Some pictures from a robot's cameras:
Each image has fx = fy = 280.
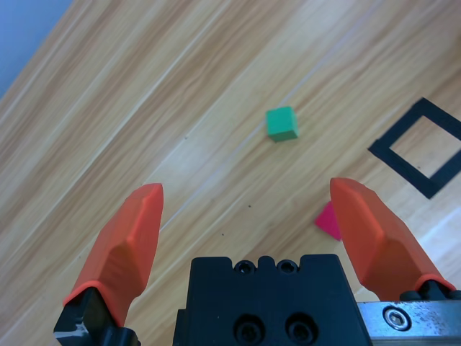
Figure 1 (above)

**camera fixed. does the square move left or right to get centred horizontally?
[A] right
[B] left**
B

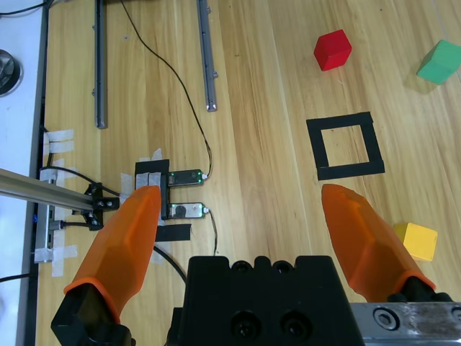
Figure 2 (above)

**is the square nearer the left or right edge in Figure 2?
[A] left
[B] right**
B

